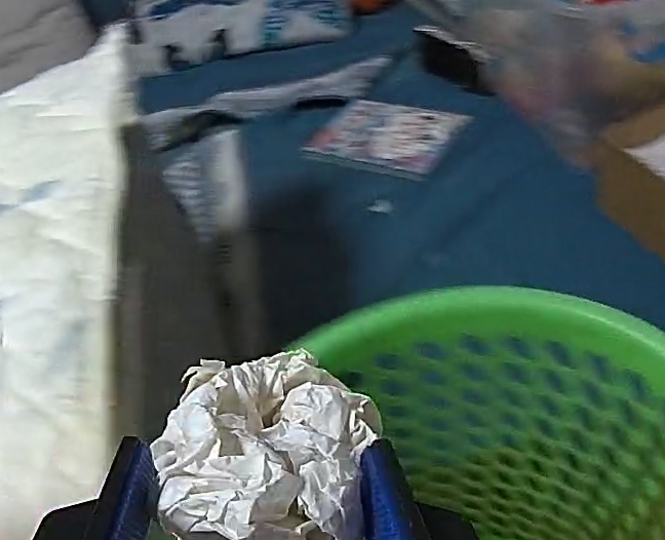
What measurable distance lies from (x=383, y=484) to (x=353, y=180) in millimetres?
812

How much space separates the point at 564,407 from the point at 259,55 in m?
1.198

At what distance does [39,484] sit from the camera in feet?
0.774

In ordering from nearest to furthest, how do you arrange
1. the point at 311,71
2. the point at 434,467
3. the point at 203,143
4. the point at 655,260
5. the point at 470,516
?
the point at 434,467
the point at 470,516
the point at 655,260
the point at 203,143
the point at 311,71

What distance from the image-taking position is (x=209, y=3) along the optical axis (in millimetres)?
1402

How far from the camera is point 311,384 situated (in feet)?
0.438

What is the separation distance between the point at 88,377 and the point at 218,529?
204 millimetres

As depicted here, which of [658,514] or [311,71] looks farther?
[311,71]

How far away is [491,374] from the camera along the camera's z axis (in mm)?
340

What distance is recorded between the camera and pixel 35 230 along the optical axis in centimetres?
38.6

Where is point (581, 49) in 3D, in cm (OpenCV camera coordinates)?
(32.1, -27.8, 72.7)

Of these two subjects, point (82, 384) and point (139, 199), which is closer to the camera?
point (82, 384)

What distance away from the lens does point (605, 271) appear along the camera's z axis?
0.686 metres

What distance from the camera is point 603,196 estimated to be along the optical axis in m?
0.742

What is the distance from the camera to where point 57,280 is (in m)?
0.337

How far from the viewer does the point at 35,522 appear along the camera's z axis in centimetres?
22.2

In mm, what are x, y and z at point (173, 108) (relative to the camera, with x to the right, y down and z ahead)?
(-318, -333, 1237)

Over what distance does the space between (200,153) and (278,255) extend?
0.340 m

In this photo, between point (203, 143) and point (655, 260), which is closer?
point (655, 260)

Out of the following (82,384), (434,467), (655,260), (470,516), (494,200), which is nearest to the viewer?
(82,384)

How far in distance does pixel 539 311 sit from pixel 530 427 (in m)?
0.085

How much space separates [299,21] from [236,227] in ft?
2.269

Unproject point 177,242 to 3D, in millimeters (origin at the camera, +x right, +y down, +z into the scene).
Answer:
(-138, -25, 552)
